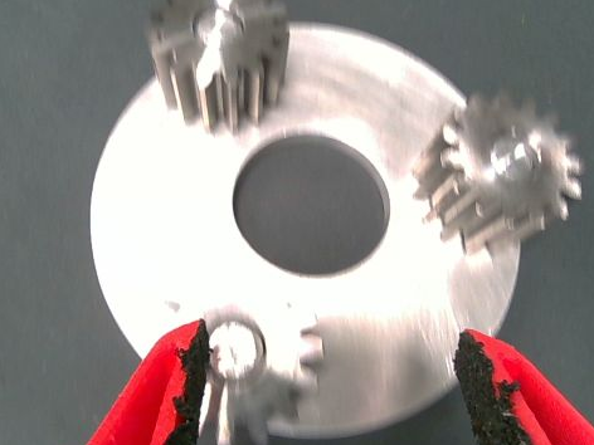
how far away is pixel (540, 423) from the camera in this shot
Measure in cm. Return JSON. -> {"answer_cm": 7.3}
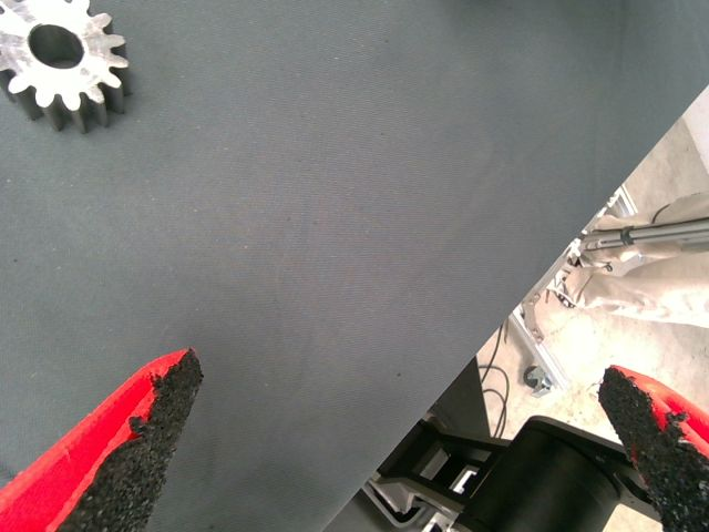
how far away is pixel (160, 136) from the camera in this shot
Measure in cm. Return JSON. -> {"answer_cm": 17.6}
